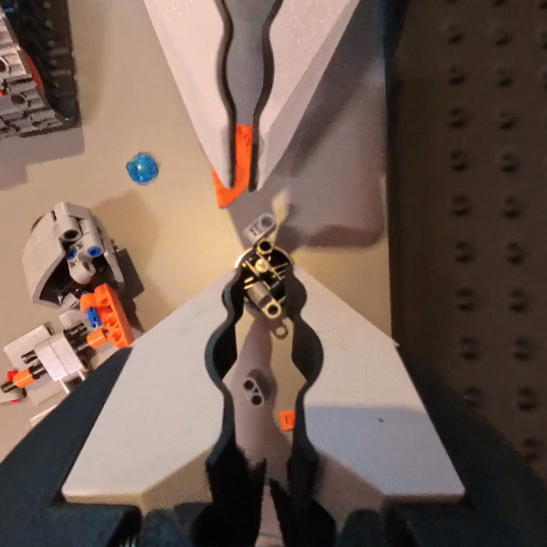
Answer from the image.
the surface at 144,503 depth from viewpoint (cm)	5.8
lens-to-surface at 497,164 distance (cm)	19.0
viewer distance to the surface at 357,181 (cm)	21.3
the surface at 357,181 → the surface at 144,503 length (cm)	18.7
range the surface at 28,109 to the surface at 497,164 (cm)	22.2
